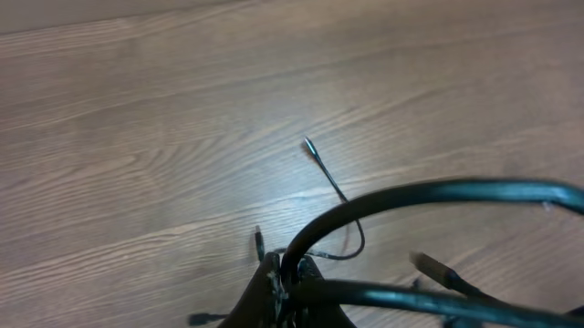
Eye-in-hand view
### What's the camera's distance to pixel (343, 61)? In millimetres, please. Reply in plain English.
The distance between the lens and pixel (343, 61) is 541 millimetres.

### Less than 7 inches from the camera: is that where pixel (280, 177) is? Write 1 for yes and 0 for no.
0

